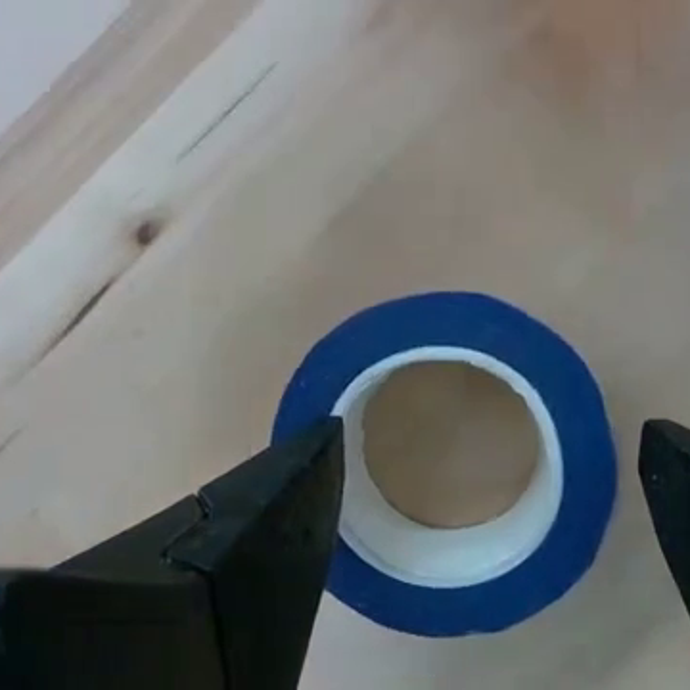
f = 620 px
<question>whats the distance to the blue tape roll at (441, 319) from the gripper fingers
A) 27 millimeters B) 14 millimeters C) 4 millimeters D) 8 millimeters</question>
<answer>A</answer>
